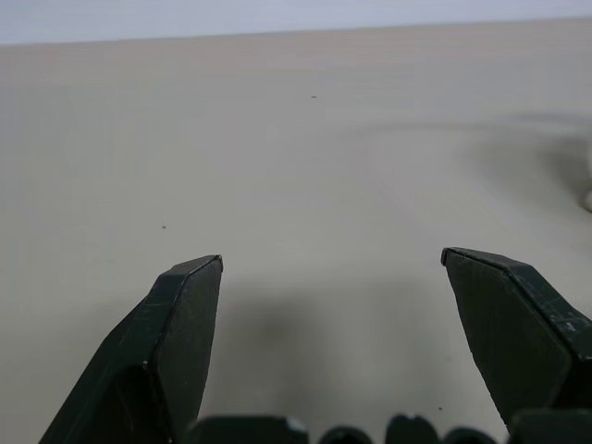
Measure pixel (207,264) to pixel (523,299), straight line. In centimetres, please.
~7.0 centimetres

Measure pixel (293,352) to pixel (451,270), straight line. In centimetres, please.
~5.7 centimetres

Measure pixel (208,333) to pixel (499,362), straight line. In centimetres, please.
~6.5 centimetres

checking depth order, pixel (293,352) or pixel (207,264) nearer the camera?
pixel (207,264)

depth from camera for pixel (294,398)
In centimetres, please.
~11.3 centimetres

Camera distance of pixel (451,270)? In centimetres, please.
~10.1 centimetres

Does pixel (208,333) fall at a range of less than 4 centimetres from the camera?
no

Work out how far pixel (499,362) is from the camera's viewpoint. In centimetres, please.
~7.6 centimetres

